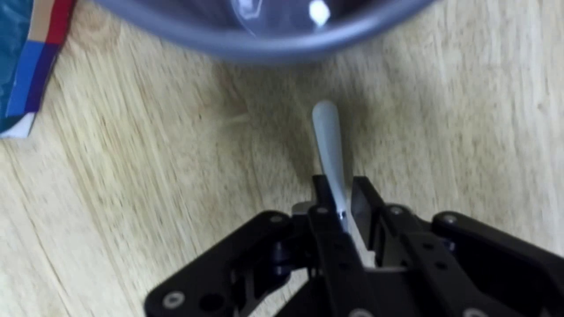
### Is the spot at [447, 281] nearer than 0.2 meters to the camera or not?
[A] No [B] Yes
[B] Yes

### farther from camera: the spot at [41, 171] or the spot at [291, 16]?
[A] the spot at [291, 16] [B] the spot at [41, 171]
[B] the spot at [41, 171]

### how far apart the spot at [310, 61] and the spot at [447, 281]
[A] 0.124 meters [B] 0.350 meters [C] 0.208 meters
[A] 0.124 meters

